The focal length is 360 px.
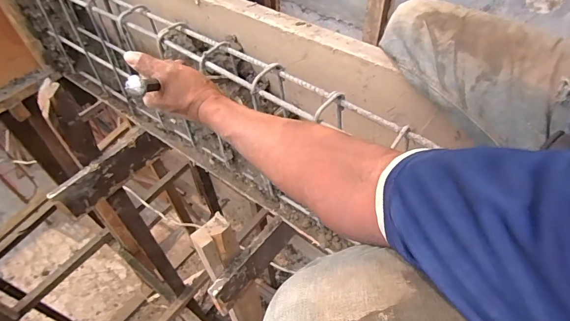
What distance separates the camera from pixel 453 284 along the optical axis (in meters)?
0.179

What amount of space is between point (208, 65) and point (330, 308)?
635 mm

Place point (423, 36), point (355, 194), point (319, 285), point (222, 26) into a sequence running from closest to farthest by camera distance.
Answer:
point (319, 285) → point (355, 194) → point (423, 36) → point (222, 26)

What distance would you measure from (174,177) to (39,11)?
4.849 feet

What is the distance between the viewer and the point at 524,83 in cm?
43.8

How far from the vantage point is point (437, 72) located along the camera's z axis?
545mm

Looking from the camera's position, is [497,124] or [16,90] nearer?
[497,124]

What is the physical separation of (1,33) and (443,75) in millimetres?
1309

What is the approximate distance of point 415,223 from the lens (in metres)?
0.199

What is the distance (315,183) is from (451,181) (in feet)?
0.395

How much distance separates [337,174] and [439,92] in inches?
13.24

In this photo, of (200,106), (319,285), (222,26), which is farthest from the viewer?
(222,26)

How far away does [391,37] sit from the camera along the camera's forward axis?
25.37 inches

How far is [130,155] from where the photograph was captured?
113.8cm

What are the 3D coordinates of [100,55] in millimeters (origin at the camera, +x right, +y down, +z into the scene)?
(-605, -344, 1194)

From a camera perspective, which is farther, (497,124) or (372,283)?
(497,124)

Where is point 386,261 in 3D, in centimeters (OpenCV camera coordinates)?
(6.0, 5.9, 21.5)

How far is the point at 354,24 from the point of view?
1654mm

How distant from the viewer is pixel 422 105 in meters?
0.641

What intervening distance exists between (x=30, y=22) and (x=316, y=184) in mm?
1274

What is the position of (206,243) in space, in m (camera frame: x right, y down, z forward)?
(-0.158, 0.167, 0.734)

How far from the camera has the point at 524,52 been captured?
1.547 ft

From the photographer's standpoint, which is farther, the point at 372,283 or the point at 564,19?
the point at 564,19
